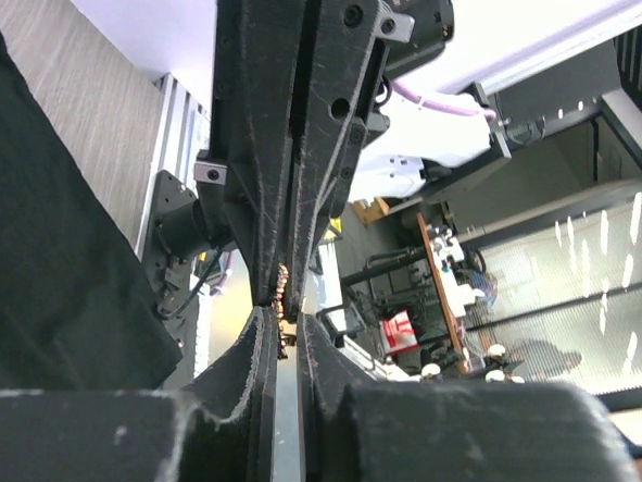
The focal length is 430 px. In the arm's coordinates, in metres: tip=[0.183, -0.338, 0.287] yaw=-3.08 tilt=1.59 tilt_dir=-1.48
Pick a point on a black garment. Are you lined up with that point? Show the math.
Black garment: at (51, 299)
Spot straight below the gripper: (285, 315)
Offset right in the image ≈ 0.032 m (as if seen from straight overhead; perspective puts the point's pixel left of the landing spot)
Offset up in the image ≈ 0.137 m
Image right, in the arm's axes = (cos(yaw), sin(yaw)) = (cos(-3.08), sin(-3.08)) = (-0.998, -0.062)
Image up, in the arm's axes = (-sin(yaw), cos(yaw)) = (0.062, -0.998)
Move = offset right × image right + offset up × image up = 0.032 × (-0.998, -0.062) + 0.137 × (0.062, -0.998) = (-0.023, -0.139) m
New position = tip + move = (0.183, -0.338) + (-0.023, -0.139) = (0.160, -0.477) m
Length of the move = √((-0.023)² + (-0.139)²) = 0.141 m
Lined up (within 0.02 m)? 0.141 ≥ 0.02, so no
